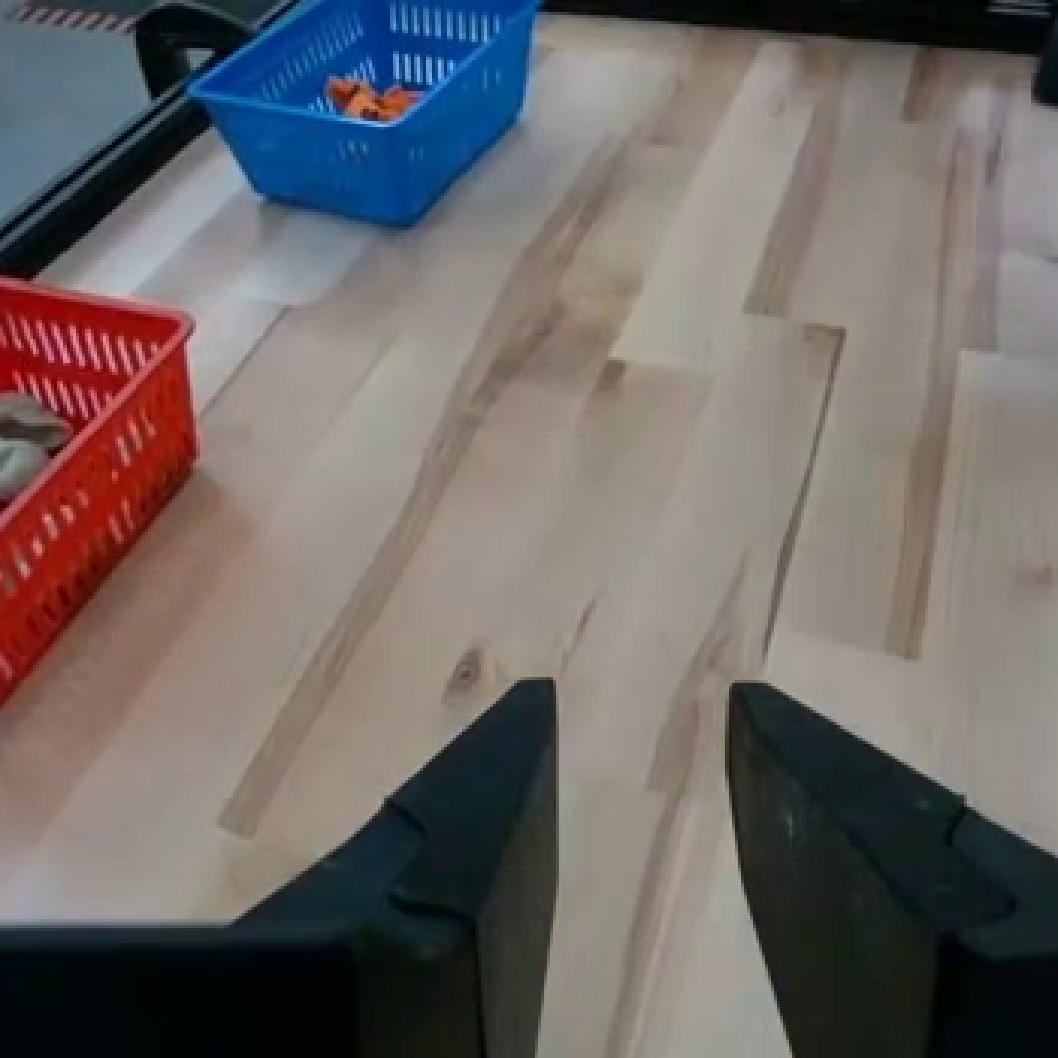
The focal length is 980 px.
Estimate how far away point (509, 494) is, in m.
0.343
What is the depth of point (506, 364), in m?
0.390
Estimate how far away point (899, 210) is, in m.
0.449
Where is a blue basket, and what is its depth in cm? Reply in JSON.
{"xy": [355, 167], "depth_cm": 43.5}
